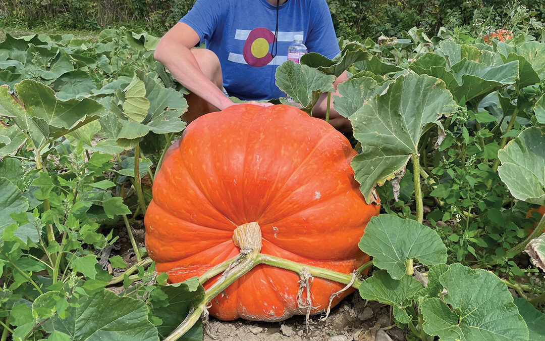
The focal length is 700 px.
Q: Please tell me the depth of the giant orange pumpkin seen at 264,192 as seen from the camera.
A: 2.10m
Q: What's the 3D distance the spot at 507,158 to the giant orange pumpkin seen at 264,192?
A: 0.74m
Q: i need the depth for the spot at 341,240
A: 2.12m
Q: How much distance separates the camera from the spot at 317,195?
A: 2.11m
